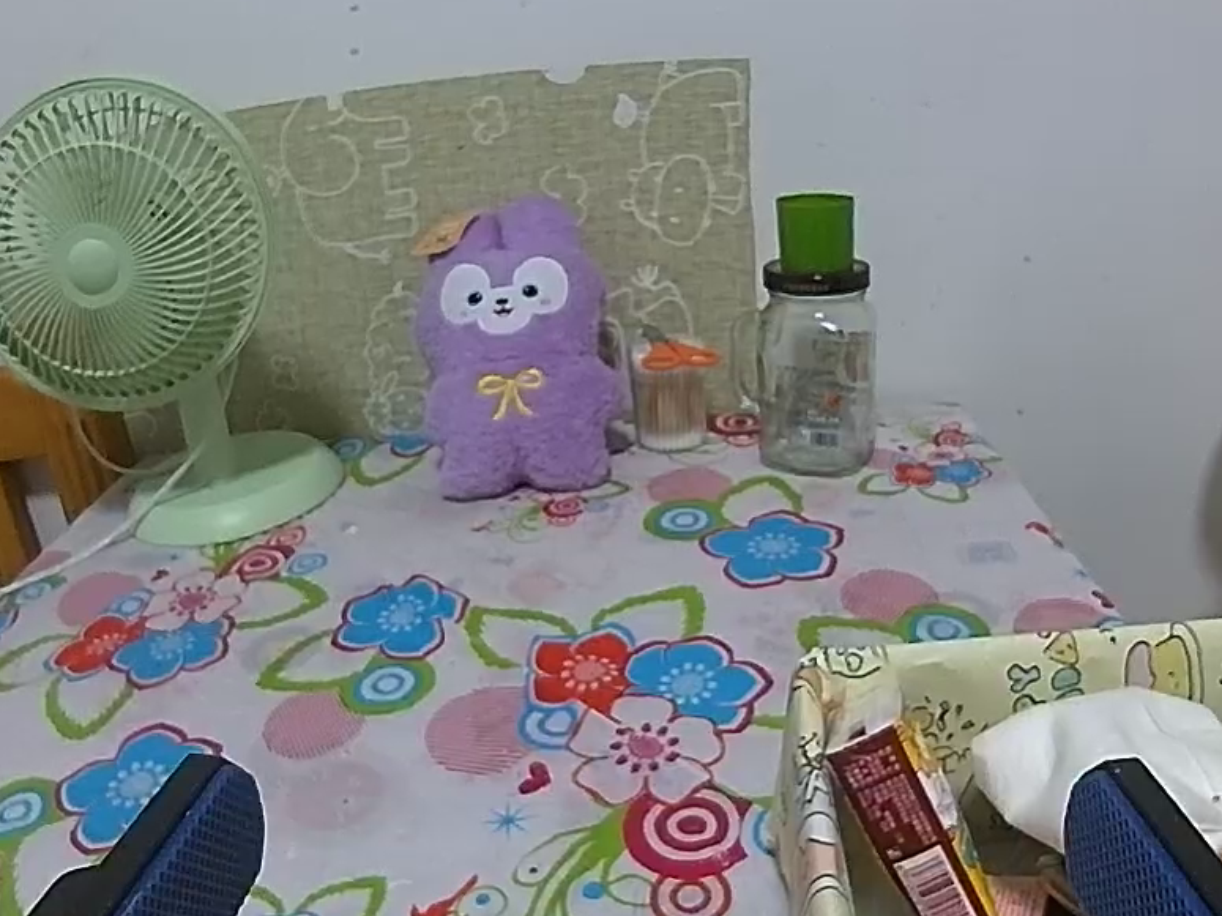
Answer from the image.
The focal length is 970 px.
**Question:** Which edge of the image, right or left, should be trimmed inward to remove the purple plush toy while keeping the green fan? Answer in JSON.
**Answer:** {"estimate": "right"}

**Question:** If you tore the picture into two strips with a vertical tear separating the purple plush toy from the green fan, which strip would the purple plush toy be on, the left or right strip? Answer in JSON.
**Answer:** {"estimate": "right"}

